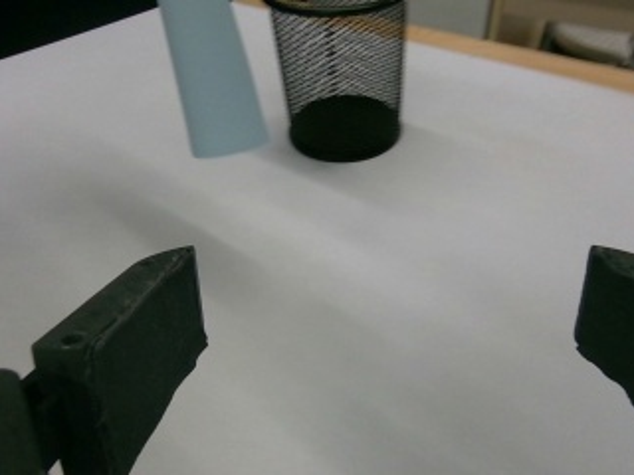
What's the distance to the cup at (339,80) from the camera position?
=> around 24.9 centimeters
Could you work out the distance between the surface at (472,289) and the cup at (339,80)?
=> around 14.0 centimeters
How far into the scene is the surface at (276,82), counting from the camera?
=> around 38.4 centimeters
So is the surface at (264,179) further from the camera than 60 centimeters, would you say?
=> no
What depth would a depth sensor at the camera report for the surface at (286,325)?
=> around 20.2 centimeters
